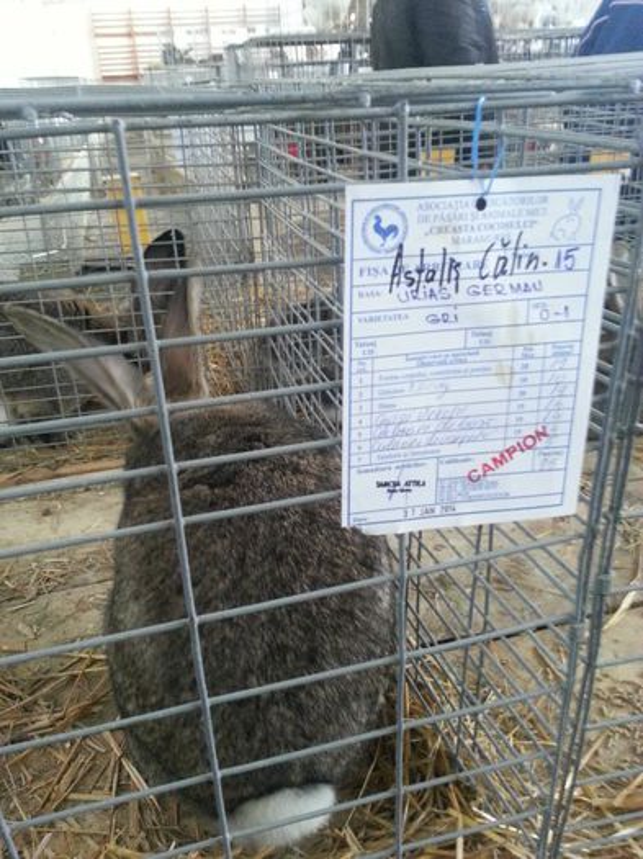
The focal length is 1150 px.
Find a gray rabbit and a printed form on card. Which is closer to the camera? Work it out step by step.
Gray rabbit: at (238, 583), depth ≈ 88.2 cm
Printed form on card: at (470, 349), depth ≈ 69.4 cm
Compare the depths: 69.4 < 88.2
Closer to the camera: printed form on card
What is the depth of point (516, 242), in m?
0.677
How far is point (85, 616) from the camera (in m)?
1.244
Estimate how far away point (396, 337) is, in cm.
68.6
